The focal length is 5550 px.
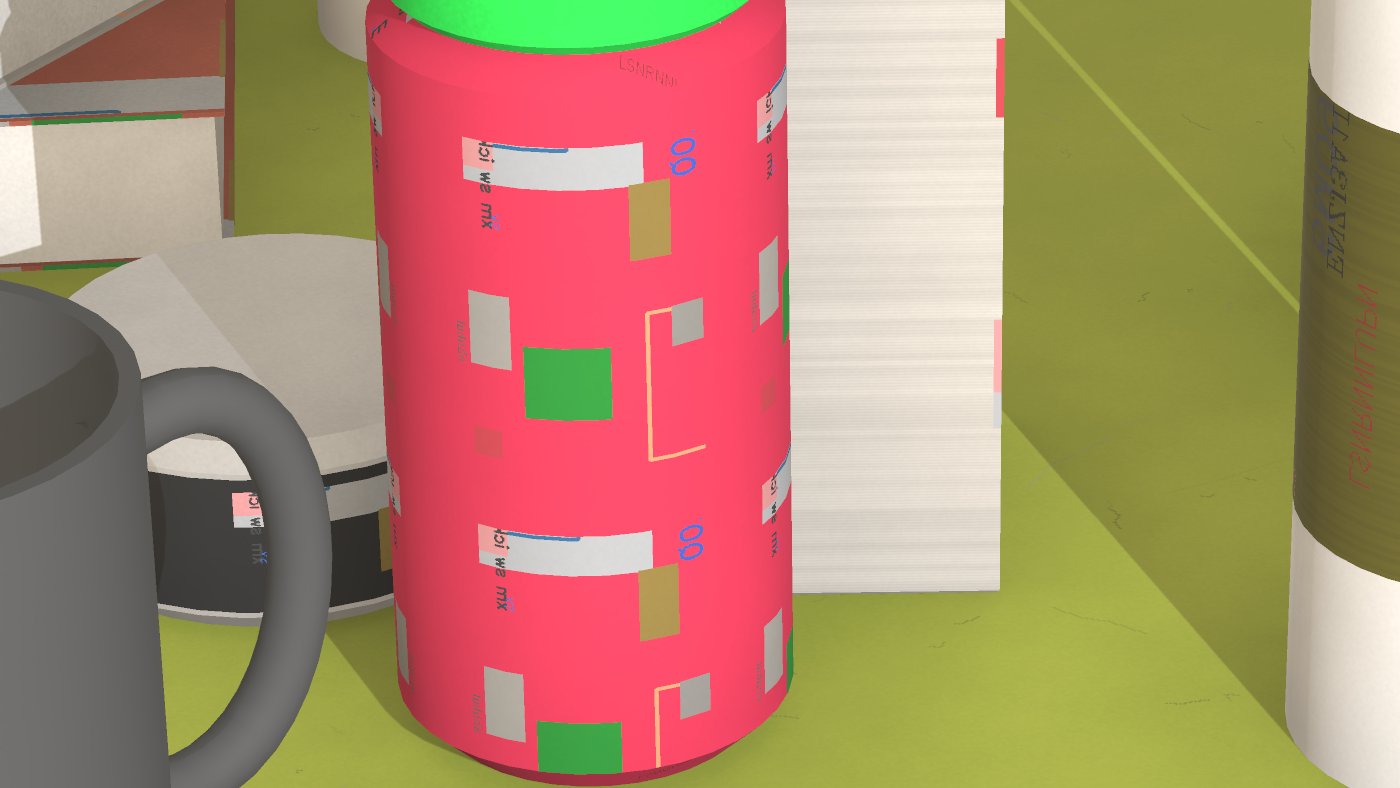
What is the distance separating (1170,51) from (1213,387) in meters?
0.145

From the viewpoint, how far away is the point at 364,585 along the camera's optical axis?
921mm

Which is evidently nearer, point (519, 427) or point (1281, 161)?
point (519, 427)

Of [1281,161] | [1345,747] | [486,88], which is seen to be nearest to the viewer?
[486,88]

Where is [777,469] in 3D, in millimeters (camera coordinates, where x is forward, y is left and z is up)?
(868, -12, -12)

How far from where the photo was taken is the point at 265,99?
1109 mm

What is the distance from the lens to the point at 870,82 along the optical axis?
0.886 metres

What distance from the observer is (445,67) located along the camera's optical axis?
0.823 metres

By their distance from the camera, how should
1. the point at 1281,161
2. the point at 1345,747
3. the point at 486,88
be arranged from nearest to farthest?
the point at 486,88 < the point at 1345,747 < the point at 1281,161

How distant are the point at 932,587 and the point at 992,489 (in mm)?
21

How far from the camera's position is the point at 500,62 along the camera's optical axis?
32.26 inches

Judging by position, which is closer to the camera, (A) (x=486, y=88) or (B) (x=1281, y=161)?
(A) (x=486, y=88)

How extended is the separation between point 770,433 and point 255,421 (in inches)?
3.62

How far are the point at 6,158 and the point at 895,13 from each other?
223mm

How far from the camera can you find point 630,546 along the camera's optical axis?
0.852 m

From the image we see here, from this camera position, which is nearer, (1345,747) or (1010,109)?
(1345,747)

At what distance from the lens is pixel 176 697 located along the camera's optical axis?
0.905m

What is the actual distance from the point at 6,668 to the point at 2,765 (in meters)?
0.015

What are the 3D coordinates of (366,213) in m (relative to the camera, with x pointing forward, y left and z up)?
(1.063, 0.064, 0.035)

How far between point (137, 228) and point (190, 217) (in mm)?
10

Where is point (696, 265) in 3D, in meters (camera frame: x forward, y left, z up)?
(0.835, 0.001, 0.019)

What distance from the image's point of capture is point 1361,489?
849 mm

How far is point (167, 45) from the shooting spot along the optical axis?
1.058 metres
